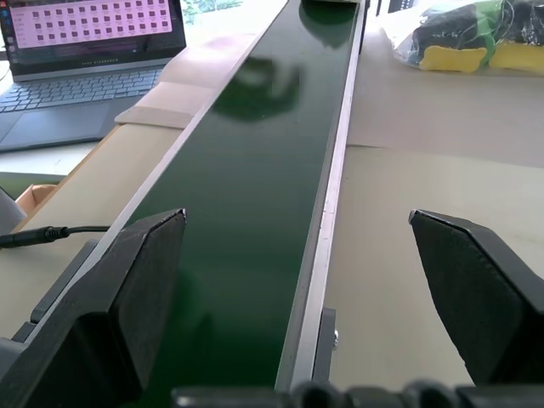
additional distance the spot at (8, 127) beyond the spot at (167, 317) (cm) = 39.1
additional distance the spot at (76, 25) beyond the spot at (96, 195) (cm) = 32.6
additional distance the spot at (82, 257) beyond the spot at (8, 357) (cm) = 3.0
measured depth of the spot at (313, 171) (cm) = 15.3
